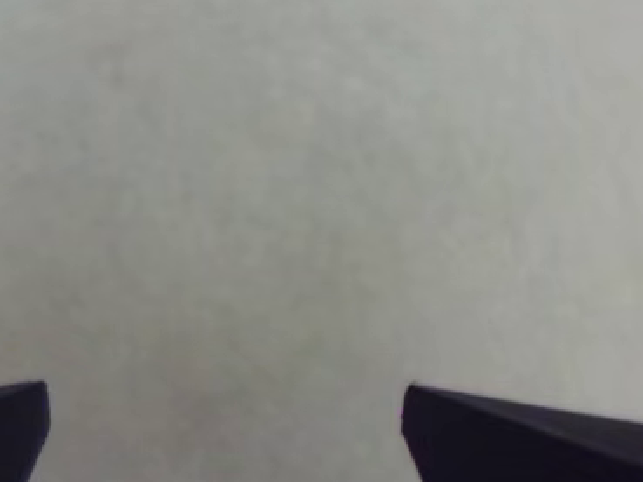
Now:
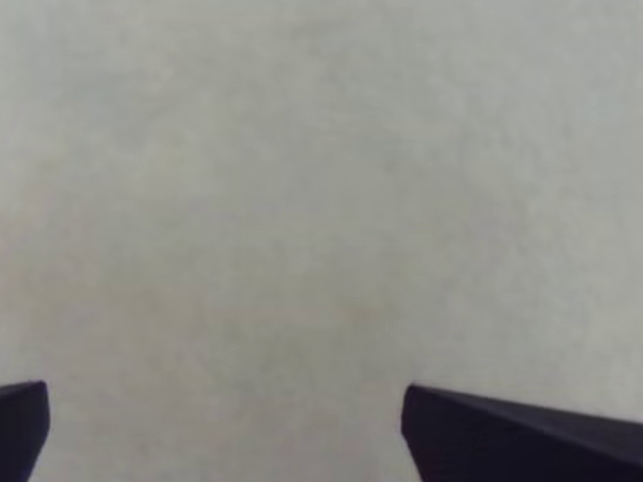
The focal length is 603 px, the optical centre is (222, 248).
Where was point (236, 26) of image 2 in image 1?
[18, 59]
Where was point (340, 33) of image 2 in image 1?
[151, 49]
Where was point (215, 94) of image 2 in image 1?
out of view
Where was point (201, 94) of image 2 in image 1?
out of view
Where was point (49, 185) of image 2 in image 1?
out of view
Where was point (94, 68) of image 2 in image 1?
out of view
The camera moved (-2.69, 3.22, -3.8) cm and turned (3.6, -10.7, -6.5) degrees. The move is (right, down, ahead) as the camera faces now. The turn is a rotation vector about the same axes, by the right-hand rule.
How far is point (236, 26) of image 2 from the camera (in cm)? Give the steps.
Match in image 1: (18, 59)
Lens distortion: too large to triangulate
Depth ~ 21.0 cm
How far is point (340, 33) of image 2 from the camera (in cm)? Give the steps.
Match in image 1: (151, 49)
Lens distortion: too large to triangulate
Depth ~ 21.5 cm
